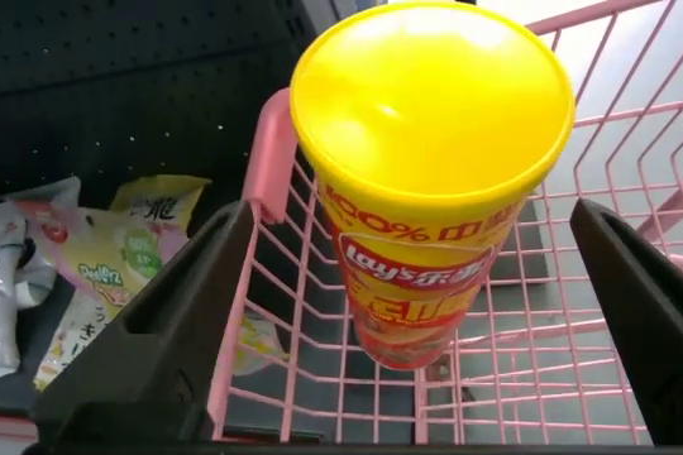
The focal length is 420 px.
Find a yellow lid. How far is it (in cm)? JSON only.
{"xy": [431, 95], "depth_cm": 10.6}
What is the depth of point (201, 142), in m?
0.463
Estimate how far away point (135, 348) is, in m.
0.073
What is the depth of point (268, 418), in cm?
37.9
